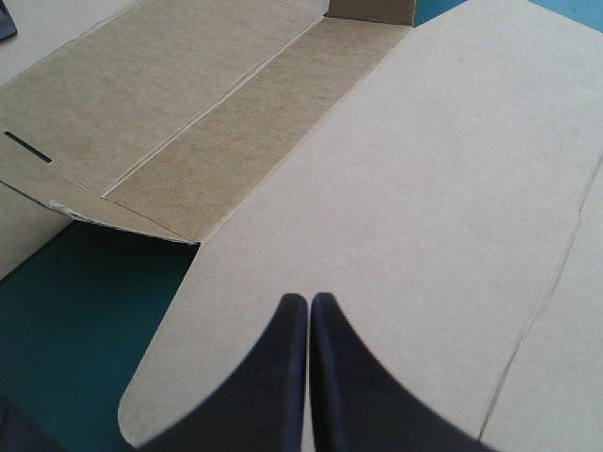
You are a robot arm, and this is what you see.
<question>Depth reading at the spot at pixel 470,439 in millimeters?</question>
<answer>62</answer>
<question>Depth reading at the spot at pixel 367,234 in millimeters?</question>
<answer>306</answer>
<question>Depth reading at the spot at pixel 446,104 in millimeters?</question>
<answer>383</answer>
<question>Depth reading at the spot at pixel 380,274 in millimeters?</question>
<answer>288</answer>
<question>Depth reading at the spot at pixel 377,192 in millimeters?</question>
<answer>327</answer>
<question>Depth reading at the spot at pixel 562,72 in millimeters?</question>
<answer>404</answer>
